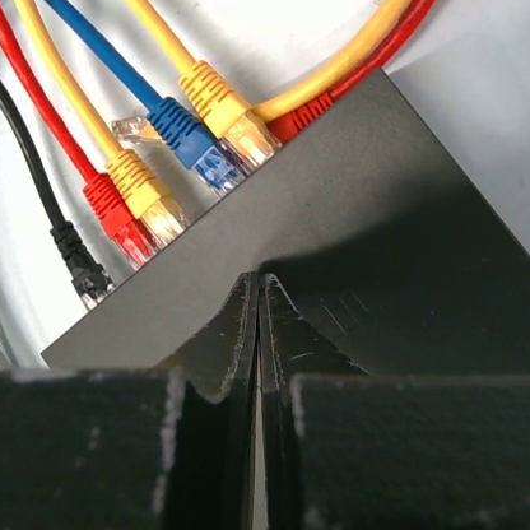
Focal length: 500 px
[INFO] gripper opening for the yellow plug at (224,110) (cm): 1.4
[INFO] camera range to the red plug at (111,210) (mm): 173
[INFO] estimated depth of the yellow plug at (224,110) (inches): 6.0
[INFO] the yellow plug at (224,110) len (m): 0.036
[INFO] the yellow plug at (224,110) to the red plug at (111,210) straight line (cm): 5.5
